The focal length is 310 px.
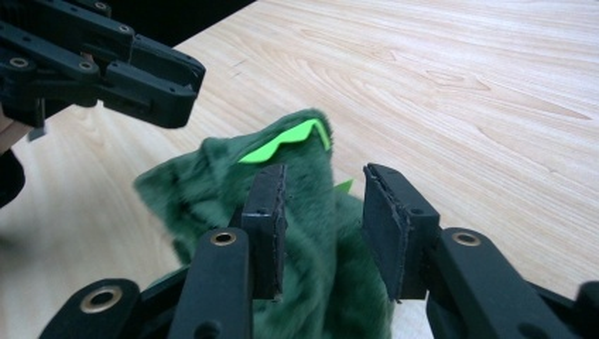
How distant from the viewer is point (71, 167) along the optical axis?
327 mm

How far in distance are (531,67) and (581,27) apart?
0.083 metres

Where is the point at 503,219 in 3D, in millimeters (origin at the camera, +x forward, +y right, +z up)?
(192, 129, -32)

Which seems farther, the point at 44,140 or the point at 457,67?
the point at 44,140

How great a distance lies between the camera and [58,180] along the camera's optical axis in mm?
317

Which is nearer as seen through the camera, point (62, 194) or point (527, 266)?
point (527, 266)

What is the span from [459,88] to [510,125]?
0.194ft

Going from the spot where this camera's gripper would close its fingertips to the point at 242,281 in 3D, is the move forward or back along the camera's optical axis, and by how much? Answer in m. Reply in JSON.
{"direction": "back", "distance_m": 0.059}

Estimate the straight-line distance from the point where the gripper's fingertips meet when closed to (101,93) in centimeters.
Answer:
11.4

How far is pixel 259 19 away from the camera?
1.585 ft

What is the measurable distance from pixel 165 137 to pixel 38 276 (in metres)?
0.159

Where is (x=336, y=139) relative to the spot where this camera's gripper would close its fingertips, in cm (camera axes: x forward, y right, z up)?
(15.8, 2.4, 3.3)

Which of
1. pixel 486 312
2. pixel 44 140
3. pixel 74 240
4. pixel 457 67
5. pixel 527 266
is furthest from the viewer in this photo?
pixel 44 140

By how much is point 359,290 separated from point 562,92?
0.246 metres

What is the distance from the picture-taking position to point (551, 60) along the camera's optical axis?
27.9 centimetres

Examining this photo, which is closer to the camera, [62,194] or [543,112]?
[543,112]

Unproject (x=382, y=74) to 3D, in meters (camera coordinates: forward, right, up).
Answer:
(0.319, 0.086, 0.099)

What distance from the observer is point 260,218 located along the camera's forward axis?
0.069 m

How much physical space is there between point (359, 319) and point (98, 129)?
36.9cm

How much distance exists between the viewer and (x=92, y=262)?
239 mm

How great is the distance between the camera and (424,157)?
0.778 feet

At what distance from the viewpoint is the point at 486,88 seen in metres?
0.273

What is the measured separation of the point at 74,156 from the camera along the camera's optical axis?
0.340m

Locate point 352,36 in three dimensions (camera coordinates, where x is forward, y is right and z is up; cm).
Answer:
(38.5, 6.7, 16.8)

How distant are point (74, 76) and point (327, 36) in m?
0.326

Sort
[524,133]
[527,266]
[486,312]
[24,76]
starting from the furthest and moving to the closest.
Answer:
[524,133] > [527,266] > [24,76] > [486,312]

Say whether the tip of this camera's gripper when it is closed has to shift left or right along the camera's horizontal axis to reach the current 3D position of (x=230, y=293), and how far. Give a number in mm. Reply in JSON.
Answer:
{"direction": "left", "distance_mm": 20}
